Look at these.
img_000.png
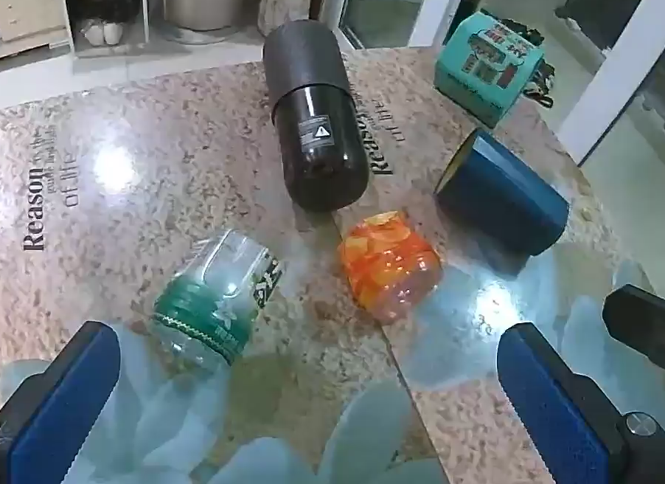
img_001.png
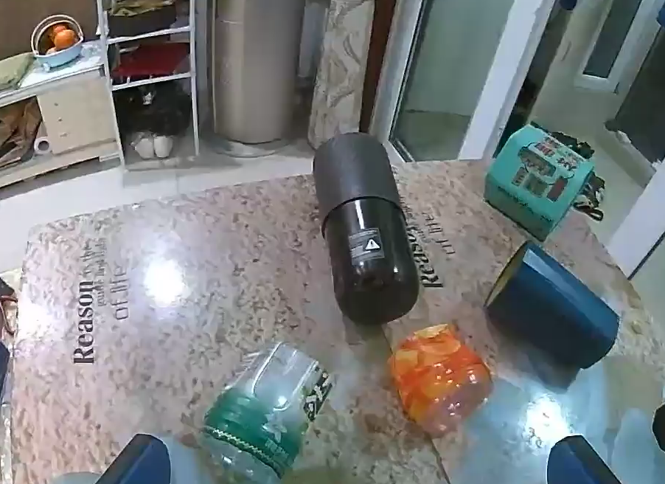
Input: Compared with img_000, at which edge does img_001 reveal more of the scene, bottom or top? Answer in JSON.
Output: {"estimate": "top"}
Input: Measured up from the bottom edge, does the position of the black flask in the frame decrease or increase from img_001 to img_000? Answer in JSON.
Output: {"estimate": "increase"}
